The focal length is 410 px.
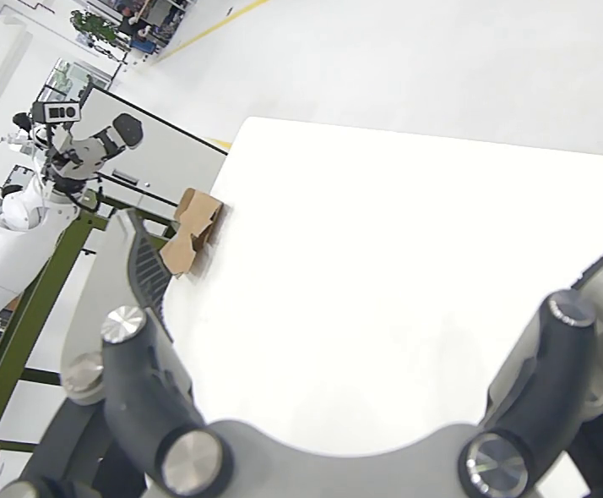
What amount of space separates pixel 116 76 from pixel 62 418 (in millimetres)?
6418

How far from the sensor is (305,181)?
57.4 cm

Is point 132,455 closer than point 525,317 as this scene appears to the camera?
Yes

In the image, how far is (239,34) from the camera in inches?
130.93

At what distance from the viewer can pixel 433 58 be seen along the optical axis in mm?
1369

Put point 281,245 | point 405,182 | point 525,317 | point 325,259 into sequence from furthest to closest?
point 281,245, point 325,259, point 405,182, point 525,317

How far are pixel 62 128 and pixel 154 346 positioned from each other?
2.494ft

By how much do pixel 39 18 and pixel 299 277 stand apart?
693.9cm

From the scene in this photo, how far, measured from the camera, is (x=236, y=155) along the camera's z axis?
0.825 meters

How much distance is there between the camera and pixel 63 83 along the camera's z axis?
5376mm

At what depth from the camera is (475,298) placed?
31.0 centimetres

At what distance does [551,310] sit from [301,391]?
0.408 metres

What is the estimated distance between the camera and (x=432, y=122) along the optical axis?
1280 mm

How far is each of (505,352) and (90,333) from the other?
0.268 meters

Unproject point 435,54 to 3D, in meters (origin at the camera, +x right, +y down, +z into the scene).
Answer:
(0.488, -0.726, 1.366)

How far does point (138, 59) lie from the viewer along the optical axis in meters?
5.340

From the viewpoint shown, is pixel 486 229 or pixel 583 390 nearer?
pixel 583 390

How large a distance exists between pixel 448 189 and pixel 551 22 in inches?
41.56

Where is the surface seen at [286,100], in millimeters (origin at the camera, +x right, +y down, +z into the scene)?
(-94, -837, 2204)

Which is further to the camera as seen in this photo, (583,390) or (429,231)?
(429,231)

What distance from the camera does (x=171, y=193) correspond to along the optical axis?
1792mm

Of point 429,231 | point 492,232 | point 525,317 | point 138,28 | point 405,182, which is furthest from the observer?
point 138,28

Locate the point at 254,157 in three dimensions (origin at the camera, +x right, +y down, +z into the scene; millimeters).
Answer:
(-87, -170, 746)
